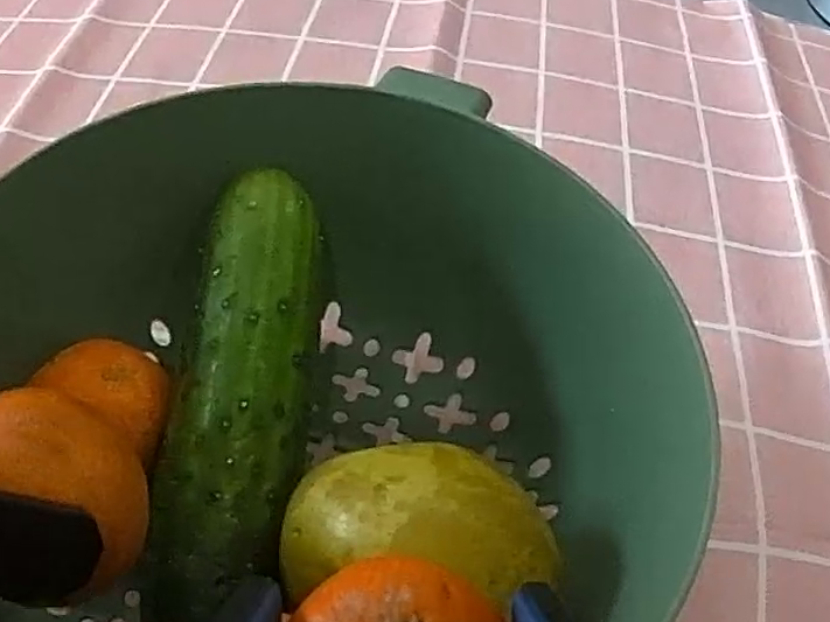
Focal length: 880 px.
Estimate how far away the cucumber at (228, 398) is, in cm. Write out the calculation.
Physical size ≈ 3.3 cm
Endpoints: (179, 387), (308, 417)
Size in pixels = √((308 − 179)² + (417 − 387)²) = 132 px
Distance = focal length × physical size ÷ size in pixels = 880 × 3.3 ÷ 132 = 22.0 cm
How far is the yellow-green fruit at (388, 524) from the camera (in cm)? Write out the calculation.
Physical size ≈ 5.8 cm
Endpoints: (284, 522), (549, 528)
Size in pixels = √((549 − 284)² + (528 − 522)²) = 265 px
Distance = focal length × physical size ÷ size in pixels = 880 × 5.8 ÷ 265 = 19.3 cm
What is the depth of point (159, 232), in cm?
24.4
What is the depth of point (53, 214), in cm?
21.9
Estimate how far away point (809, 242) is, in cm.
32.2
